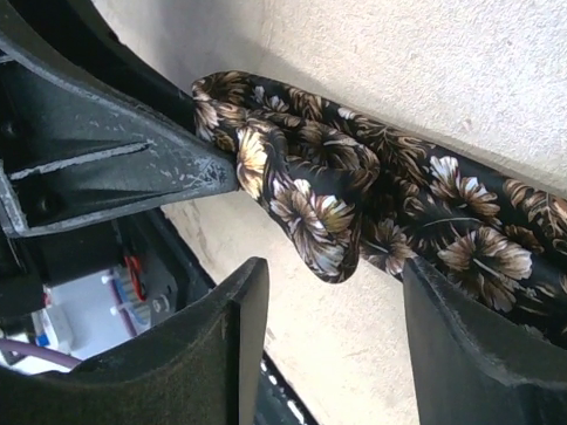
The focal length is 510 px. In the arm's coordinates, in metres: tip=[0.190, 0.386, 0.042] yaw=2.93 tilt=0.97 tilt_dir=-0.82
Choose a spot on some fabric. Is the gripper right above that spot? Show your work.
Fabric: at (370, 194)
Where the gripper would land: (342, 263)
Gap right in the picture: about -0.008 m, after correcting for the viewing angle (in raw pixels, the point is right of the landing spot)
Gap up in the picture: about 0.016 m
Picture right, in the arm's axes = (cos(yaw), sin(yaw)) = (cos(2.93), sin(2.93)) = (-0.978, 0.210)
Picture up, in the arm's axes = (-sin(yaw), cos(yaw)) = (-0.210, -0.978)
Move = gap right * picture right + gap up * picture up = -0.008 * (-0.978, 0.210) + 0.016 * (-0.210, -0.978) = (0.004, -0.017) m
New position = tip + move = (0.190, 0.386) + (0.004, -0.017) = (0.194, 0.369) m
Length of the move = sqrt(0.004^2 + (-0.017)^2) = 0.017 m
Lined up (within 0.02 m)? 0.017 < 0.02, so yes
